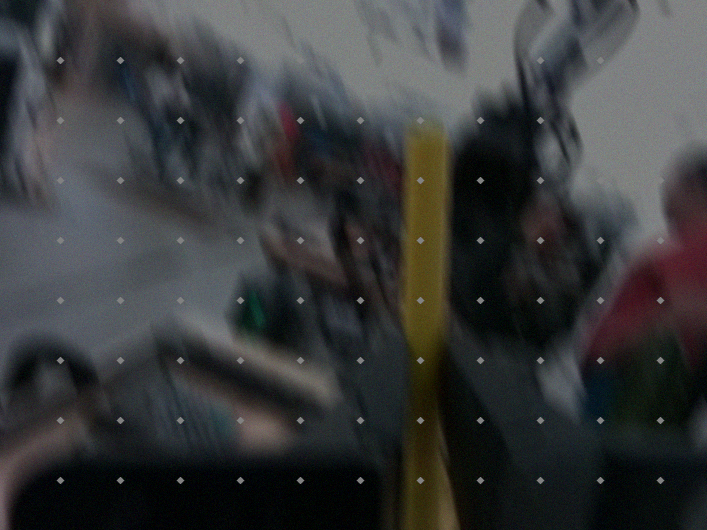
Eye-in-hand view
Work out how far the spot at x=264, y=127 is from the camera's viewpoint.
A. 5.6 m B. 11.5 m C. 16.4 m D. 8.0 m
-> A
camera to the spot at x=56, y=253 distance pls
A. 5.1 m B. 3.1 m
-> B
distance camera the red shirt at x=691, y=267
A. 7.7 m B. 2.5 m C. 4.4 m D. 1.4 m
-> D
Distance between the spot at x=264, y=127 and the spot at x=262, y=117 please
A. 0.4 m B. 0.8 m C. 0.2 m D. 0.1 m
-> D
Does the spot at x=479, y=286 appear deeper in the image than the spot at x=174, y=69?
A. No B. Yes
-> A
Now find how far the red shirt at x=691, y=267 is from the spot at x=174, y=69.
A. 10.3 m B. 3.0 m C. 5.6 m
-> C
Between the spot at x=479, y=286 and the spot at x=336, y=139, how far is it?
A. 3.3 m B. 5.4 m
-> B
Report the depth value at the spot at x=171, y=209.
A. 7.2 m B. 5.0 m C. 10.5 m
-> B
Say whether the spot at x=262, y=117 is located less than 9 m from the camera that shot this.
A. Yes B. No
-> A
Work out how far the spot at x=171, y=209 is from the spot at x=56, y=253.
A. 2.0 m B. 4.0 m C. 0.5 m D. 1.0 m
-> A
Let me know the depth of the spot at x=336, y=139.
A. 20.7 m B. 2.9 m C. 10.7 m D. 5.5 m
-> D
